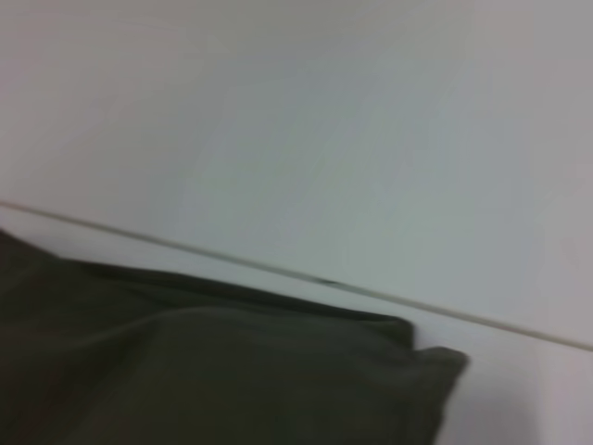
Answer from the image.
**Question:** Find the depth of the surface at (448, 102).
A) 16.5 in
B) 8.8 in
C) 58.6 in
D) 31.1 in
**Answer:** A

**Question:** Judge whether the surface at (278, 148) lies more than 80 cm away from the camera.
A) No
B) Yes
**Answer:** A

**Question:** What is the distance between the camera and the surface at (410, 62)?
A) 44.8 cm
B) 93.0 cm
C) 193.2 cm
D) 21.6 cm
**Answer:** A

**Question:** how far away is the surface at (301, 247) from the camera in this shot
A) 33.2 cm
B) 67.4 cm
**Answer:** A

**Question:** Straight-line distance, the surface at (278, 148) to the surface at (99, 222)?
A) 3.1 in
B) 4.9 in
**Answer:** B

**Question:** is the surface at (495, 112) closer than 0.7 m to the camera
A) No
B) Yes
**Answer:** B

